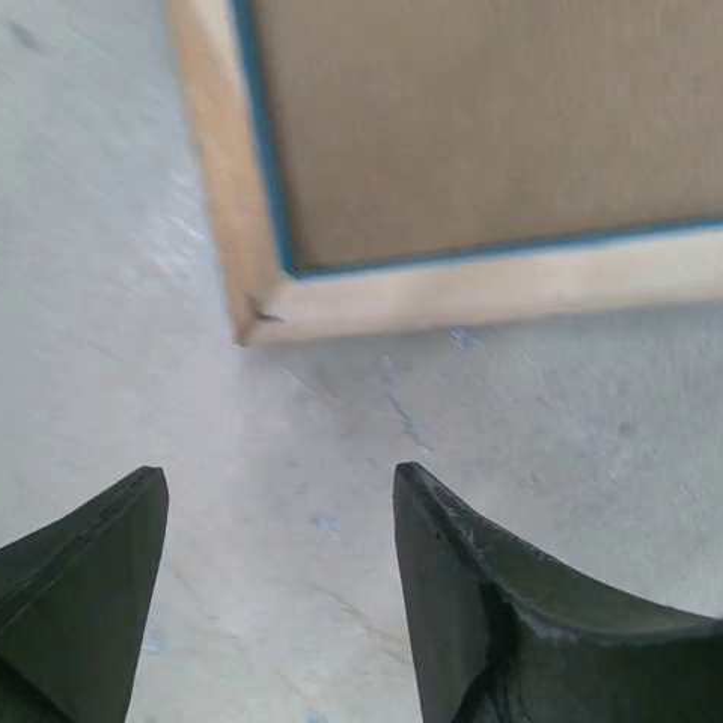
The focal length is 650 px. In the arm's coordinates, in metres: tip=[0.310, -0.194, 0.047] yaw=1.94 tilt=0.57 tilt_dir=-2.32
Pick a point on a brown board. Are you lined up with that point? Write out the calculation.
Brown board: at (488, 124)
Where the gripper would land: (320, 416)
Offset right in the image ≈ 0.039 m
Offset up in the image ≈ 0.076 m
Image right, in the arm's axes = (cos(yaw), sin(yaw)) = (cos(1.94), sin(1.94)) = (-0.361, 0.933)
Image up, in the arm's axes = (-sin(yaw), cos(yaw)) = (-0.933, -0.361)
Move = offset right * image right + offset up * image up = 0.039 * (-0.361, 0.933) + 0.076 * (-0.933, -0.361) = (-0.085, 0.009) m
New position = tip + move = (0.310, -0.194) + (-0.085, 0.009) = (0.225, -0.185) m
Length of the move = sqrt((-0.085)^2 + 0.009^2) = 0.085 m
Lined up (within 0.02 m)? 0.085 >= 0.02, so no
